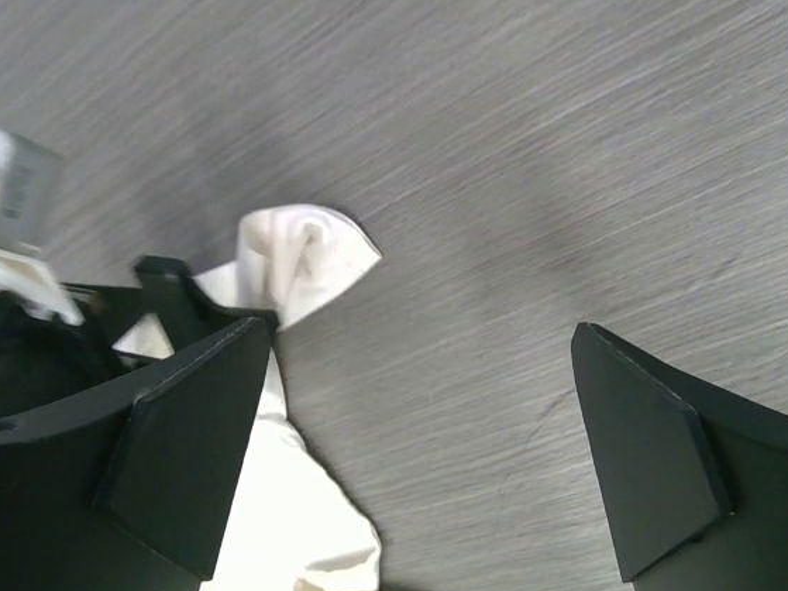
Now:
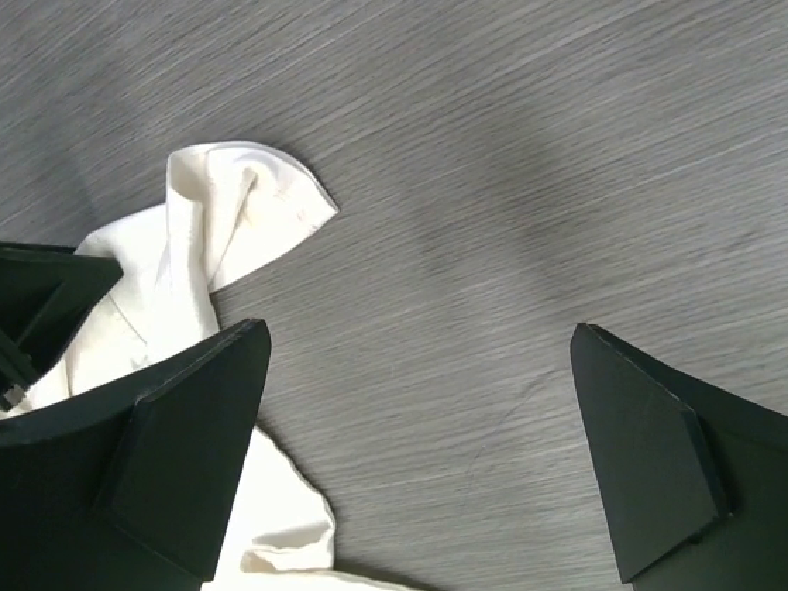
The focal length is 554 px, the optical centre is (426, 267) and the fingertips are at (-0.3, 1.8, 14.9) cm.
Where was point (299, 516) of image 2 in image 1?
[349, 543]
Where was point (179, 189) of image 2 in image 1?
[248, 246]
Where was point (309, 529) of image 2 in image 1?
[357, 555]
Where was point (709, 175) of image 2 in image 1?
[691, 214]
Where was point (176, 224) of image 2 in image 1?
[247, 275]
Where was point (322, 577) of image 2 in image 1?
out of view
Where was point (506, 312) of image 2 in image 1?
[528, 339]
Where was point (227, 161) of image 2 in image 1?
[289, 221]
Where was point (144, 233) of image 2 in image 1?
[218, 285]
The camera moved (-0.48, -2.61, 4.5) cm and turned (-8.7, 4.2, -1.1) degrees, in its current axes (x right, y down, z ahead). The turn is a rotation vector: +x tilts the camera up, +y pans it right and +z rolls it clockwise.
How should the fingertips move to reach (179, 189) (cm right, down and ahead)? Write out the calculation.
Same point in image 1: (248, 246)
Lens distortion: small
Without the rotation = (248, 246) rotated by (8.7, -4.2, 1.1) degrees = (199, 155)
Parallax in y = 155 − 189 = -34 px
Pixels from centre = 155 − 267 = -112 px
Depth = (focal length × move down − pixels from centre × move ahead) / parallax = (554 × (-2.61) − (-112) × 4.5) / (-34) = (-1445.94 − (-504)) / (-34) = -941.94 / (-34) = 27.7 cm
Right of the camera = (x − centre x) × depth / focal length = (179 − 426) × 27.7 / 554 = -12.3 cm
Down from the camera = (y − centre y) × depth / focal length = (189 − 267) × 27.7 / 554 = -3.9 cm
Offset = (right, down, depth) − fingertips = (-12.3, -3.9, 27.7) − (-0.3, 1.8, 14.9) = (-12.0, -5.7, 12.8) cm
Would the fingertips close on that exact spot? no
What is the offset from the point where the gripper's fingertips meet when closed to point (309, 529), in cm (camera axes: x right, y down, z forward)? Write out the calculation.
Same point in image 1: (357, 555)
Lens distortion: small
Without the rotation = (357, 555) rotated by (8.7, -4.2, 1.1) degrees = (316, 456)
Parallax in y = 456 − 529 = -73 px
Pixels from centre = 456 − 267 = 189 px
Depth = (focal length × move down − pixels from centre × move ahead) / parallax = (554 × (-2.61) − 189 × 4.5) / (-73) = (-1445.94 − 850.5) / (-73) = -2296.44 / (-73) = 31.5 cm
Right of the camera = (x − centre x) × depth / focal length = (309 − 426) × 31.5 / 554 = -6.7 cm
Down from the camera = (y − centre y) × depth / focal length = (529 − 267) × 31.5 / 554 = 14.9 cm
Offset = (right, down, depth) − fingertips = (-6.7, 14.9, 31.5) − (-0.3, 1.8, 14.9) = (-6.4, 13.1, 16.6) cm
Would the fingertips close on that exact spot? no
